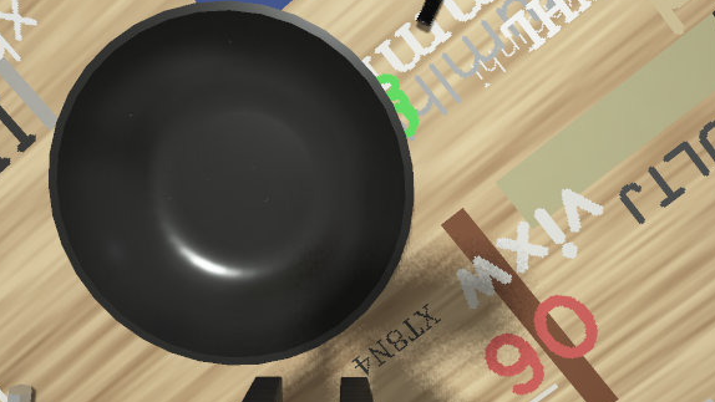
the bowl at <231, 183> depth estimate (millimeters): 242
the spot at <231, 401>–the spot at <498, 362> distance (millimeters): 110
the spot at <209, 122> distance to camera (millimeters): 238
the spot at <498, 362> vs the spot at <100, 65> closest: spot at <100, 65>
